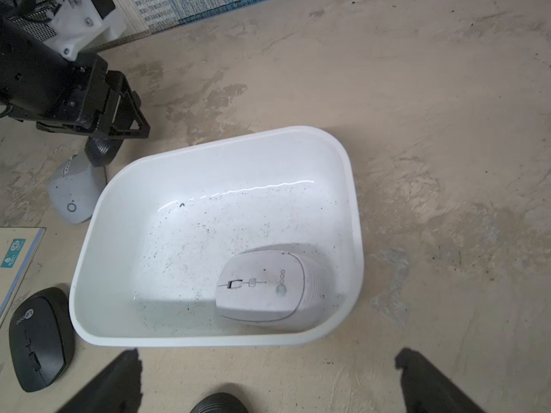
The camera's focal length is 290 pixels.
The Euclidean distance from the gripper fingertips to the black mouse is thirty-one centimetres.
